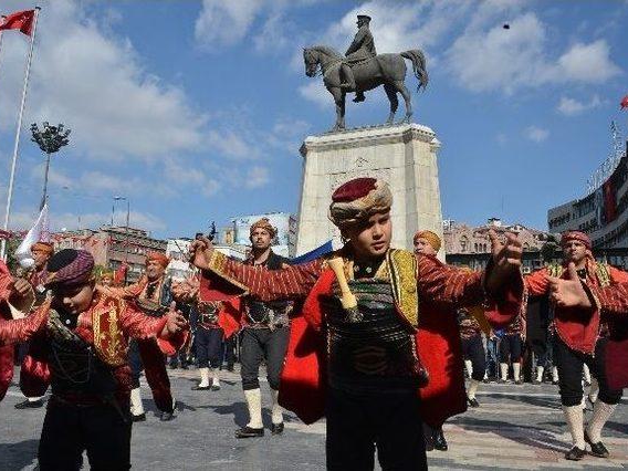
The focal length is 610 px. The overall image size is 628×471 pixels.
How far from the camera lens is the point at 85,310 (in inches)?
149

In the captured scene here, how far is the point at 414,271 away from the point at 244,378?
461 cm

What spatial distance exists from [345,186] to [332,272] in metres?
0.49

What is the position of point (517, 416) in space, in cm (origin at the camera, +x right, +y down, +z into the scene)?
(315, 279, 944)

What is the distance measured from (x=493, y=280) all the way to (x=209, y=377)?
42.3 feet

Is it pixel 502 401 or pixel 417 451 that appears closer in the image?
pixel 417 451

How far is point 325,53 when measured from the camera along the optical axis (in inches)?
785

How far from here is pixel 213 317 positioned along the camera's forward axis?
43.9ft

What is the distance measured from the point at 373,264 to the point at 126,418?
1790 mm

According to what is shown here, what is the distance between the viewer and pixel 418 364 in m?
3.19

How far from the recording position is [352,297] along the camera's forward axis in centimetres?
322

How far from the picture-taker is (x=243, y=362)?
24.5 feet

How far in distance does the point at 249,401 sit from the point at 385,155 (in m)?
12.3

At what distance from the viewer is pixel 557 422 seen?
8.80 metres

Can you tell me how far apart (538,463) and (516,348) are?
35.6ft

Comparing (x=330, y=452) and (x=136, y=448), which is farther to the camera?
(x=136, y=448)

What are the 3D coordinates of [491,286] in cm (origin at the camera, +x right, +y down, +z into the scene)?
(81, 24, 280)

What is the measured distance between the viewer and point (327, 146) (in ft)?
62.2

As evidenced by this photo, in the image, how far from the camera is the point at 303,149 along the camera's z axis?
19.5 metres

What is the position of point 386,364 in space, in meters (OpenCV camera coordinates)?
(0.38, 0.68, 3.19)

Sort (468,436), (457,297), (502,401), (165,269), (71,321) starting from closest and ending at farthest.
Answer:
(457,297)
(71,321)
(468,436)
(165,269)
(502,401)

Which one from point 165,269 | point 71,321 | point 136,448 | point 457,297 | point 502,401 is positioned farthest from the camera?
point 502,401

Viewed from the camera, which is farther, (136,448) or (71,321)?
(136,448)
